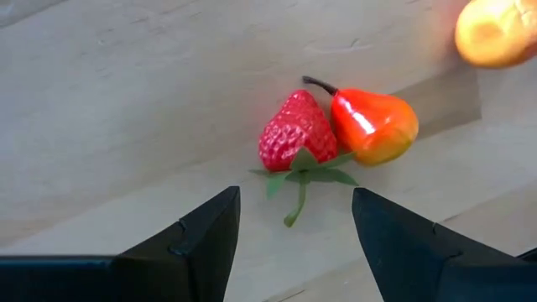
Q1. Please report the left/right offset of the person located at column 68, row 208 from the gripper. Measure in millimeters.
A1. Person not found

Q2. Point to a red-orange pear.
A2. column 375, row 126

